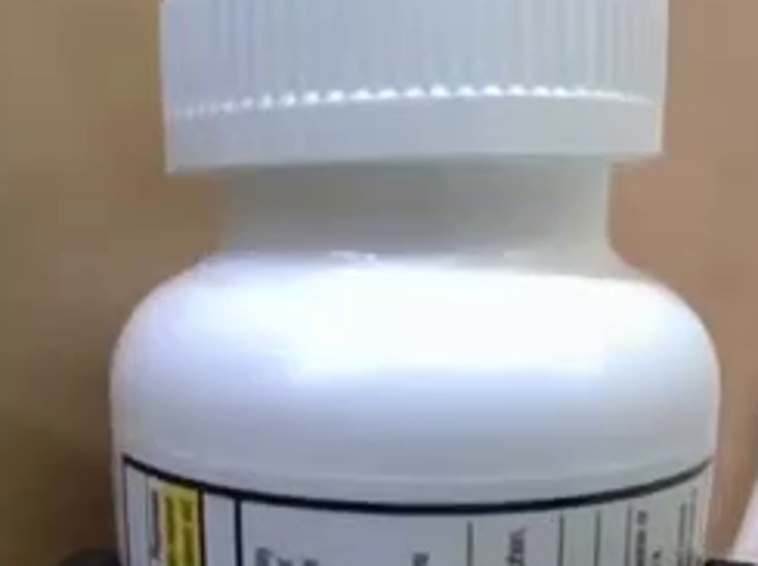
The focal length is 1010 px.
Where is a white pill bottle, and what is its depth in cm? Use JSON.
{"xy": [397, 474], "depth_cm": 8.0}
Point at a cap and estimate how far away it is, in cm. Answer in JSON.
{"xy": [419, 44], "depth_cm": 7.9}
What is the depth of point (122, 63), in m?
0.105
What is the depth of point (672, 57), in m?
0.133
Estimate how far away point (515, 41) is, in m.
0.079
